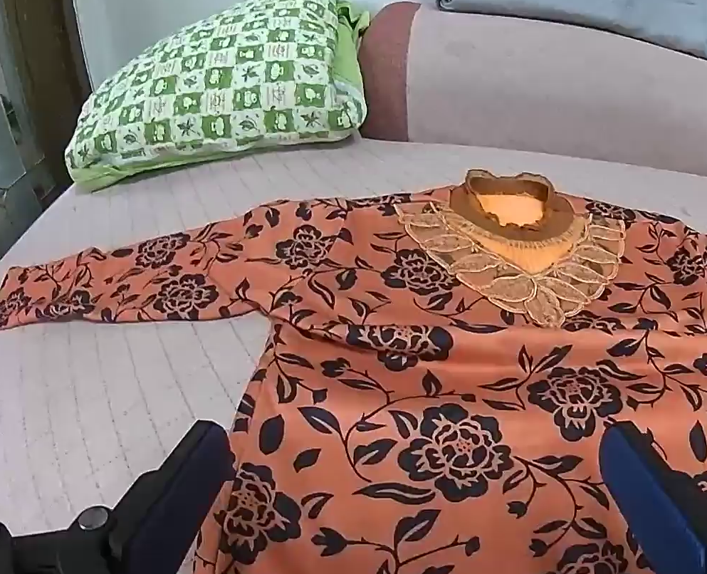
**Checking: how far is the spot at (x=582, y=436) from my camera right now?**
31.2 centimeters

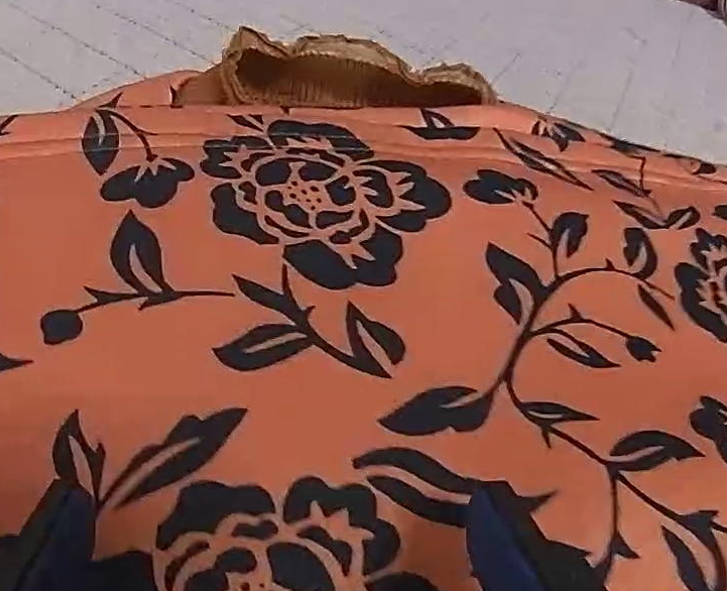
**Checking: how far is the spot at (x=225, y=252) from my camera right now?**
18.6 centimeters

